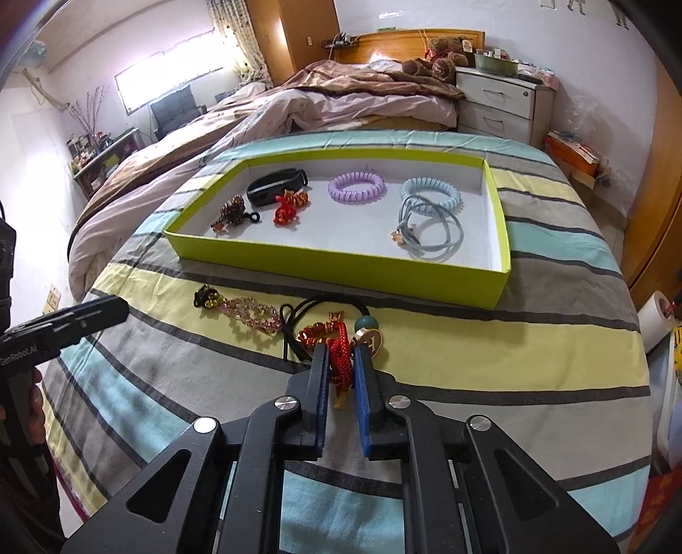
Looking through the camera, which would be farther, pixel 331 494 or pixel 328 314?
pixel 328 314

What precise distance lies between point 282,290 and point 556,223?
0.246 meters

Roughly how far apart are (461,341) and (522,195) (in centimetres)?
18.3

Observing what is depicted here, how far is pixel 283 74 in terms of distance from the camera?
73.06 inches

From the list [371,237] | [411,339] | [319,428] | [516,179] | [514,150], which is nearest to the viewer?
[319,428]

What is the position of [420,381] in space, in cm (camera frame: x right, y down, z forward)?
(4.1, 4.9, 12.3)

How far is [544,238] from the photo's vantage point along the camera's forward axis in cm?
16.5

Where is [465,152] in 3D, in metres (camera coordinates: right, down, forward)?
(0.161, -0.169, 0.274)

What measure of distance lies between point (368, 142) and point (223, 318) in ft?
0.970

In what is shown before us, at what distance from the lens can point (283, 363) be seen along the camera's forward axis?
143 mm

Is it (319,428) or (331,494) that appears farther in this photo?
(331,494)

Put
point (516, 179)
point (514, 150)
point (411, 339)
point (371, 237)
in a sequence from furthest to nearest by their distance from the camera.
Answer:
1. point (514, 150)
2. point (516, 179)
3. point (371, 237)
4. point (411, 339)

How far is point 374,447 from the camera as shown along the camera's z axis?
65 mm

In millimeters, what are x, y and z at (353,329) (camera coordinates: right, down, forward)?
(8, 25, 149)

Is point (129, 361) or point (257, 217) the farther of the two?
point (257, 217)

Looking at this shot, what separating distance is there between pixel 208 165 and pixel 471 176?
437mm

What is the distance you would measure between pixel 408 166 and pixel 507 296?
0.158 meters

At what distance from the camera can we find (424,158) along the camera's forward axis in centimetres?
22.1

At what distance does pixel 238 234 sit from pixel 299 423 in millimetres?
197

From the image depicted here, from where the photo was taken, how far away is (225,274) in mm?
198

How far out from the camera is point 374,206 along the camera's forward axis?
217mm

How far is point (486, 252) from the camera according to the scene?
0.542 ft

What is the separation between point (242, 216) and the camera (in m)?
0.235
